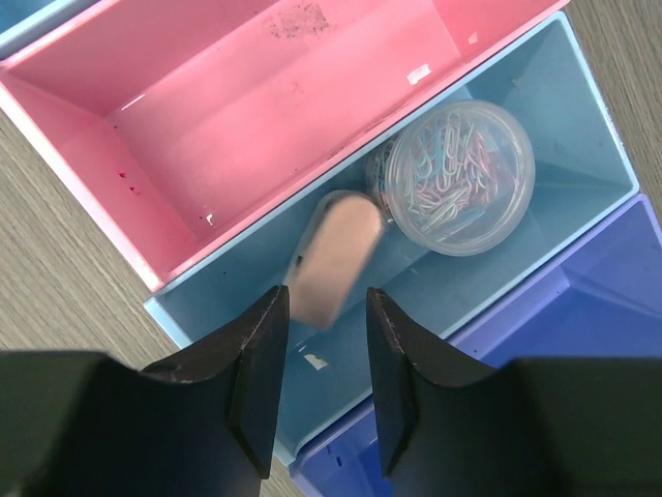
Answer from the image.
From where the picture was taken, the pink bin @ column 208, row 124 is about 18.3 centimetres away.
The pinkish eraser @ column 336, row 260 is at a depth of 16.1 centimetres.
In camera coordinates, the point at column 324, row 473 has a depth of 15.5 centimetres.
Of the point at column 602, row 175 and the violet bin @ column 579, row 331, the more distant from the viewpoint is the violet bin @ column 579, row 331.
